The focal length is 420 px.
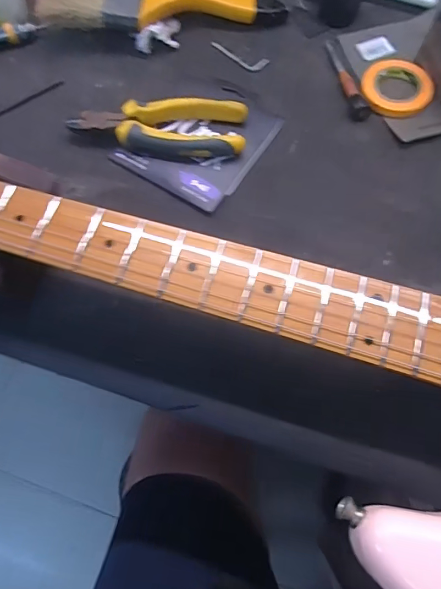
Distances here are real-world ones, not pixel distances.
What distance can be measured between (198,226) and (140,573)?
40.9 centimetres

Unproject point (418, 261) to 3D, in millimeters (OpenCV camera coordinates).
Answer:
(154, -26, 328)

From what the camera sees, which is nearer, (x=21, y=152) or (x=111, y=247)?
(x=111, y=247)

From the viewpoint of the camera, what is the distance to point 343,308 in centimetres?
24.8

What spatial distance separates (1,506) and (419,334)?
107.6 cm

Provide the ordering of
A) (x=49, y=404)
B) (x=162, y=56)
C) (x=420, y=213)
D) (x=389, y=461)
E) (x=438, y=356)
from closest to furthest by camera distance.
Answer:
(x=438, y=356) → (x=389, y=461) → (x=420, y=213) → (x=162, y=56) → (x=49, y=404)

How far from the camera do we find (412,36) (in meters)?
0.408

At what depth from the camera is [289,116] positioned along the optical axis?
0.379 meters

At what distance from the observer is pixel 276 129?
375 millimetres

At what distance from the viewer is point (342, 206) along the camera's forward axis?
348 millimetres

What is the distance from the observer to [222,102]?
0.357 metres

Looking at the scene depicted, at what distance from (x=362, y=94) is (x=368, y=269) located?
0.549ft

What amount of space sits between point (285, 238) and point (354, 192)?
7.4 cm

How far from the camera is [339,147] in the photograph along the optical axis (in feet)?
1.202

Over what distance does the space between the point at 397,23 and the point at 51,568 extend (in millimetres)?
1141

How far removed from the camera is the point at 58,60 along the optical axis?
0.410 metres

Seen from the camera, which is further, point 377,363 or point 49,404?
point 49,404

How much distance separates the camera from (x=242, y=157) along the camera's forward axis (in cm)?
36.3

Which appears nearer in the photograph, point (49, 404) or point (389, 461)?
point (389, 461)

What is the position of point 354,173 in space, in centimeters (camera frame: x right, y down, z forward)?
(11.3, -10.2, 35.7)

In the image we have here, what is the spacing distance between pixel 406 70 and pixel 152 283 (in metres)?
0.319

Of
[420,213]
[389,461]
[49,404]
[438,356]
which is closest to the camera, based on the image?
[438,356]

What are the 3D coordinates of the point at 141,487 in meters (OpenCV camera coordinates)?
(-0.098, 0.240, 0.526)
